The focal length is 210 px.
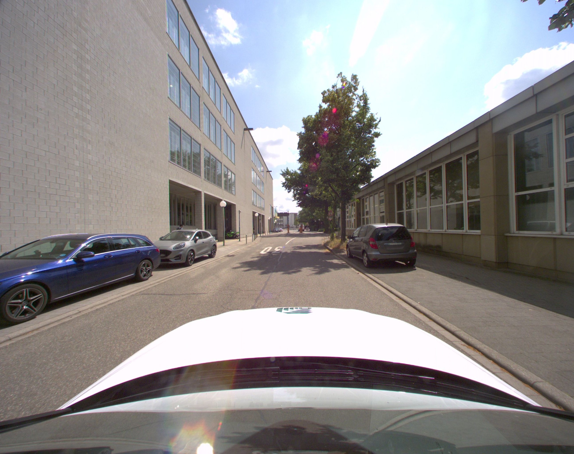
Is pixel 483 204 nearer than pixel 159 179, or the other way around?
pixel 483 204

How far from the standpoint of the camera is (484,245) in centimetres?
712

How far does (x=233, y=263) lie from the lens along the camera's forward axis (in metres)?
9.59

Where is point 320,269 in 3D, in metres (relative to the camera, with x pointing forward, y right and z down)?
(7.87, 1.08, 1.56)

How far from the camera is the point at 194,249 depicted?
9442 mm

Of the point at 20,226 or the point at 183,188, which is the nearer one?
the point at 20,226

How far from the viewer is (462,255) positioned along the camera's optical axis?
8.57 m

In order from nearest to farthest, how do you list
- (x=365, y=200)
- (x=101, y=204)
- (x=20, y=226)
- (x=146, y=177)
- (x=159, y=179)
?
(x=20, y=226)
(x=101, y=204)
(x=146, y=177)
(x=159, y=179)
(x=365, y=200)

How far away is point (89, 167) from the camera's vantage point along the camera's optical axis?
8723mm

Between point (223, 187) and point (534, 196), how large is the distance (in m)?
23.9

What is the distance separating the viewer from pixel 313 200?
42.3 m

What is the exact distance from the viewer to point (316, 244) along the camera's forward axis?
19.2m

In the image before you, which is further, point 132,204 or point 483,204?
point 132,204

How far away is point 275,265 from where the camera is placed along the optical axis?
8.55m

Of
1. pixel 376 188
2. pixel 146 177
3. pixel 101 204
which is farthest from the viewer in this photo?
pixel 376 188

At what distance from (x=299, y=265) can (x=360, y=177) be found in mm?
7019

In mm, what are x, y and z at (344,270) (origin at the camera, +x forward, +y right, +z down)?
(7691, 1903, 1573)

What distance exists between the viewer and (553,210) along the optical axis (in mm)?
5564

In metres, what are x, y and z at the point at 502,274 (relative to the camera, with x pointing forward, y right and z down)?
(6.03, 5.92, 1.36)

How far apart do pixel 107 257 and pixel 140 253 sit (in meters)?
1.16

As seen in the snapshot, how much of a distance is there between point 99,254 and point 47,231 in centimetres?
406

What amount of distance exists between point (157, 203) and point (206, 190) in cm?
732

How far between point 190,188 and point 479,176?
58.5 feet
